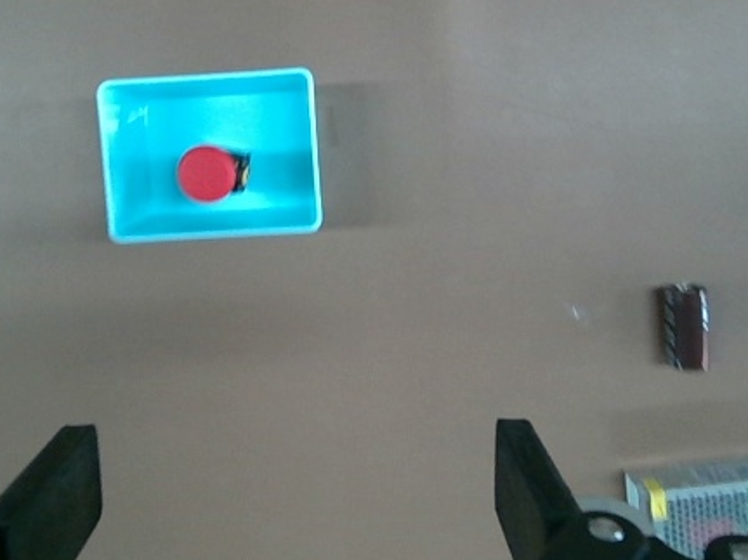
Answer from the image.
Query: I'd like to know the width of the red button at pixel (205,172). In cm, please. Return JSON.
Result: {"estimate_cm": 3.9}
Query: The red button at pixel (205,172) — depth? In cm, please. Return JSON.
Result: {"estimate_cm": 43.9}
